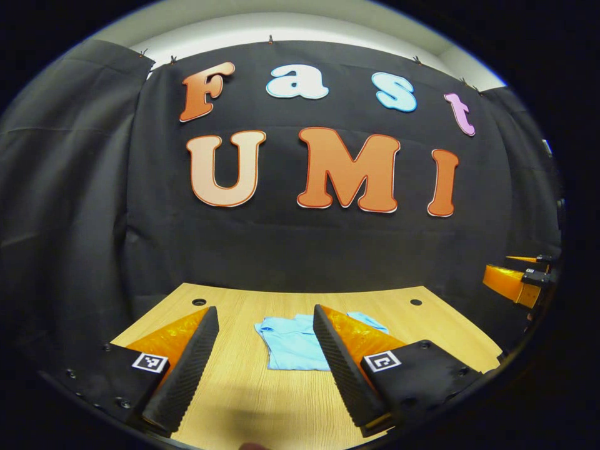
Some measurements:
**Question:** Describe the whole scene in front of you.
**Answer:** A light wooden table stands in front of a black curtain decorated with large colourful letters. A light blue cloth item lies on the table, and the two jaws of your gripper reach in from the lower part of the view. Part of another orange and black device shows at the right edge.

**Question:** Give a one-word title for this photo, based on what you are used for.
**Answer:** Robotics

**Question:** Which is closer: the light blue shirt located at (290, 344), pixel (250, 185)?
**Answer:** The light blue shirt located at (290, 344).

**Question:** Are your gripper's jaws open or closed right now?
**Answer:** Open

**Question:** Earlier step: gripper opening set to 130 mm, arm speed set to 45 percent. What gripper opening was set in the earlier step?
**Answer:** 130 mm

